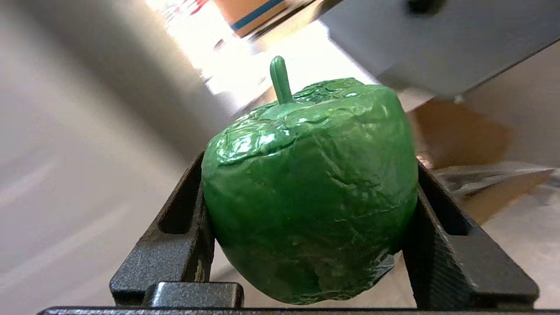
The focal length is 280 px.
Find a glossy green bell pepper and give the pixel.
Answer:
(308,187)

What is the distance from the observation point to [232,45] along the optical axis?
54.4 cm

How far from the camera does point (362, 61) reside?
0.38 metres
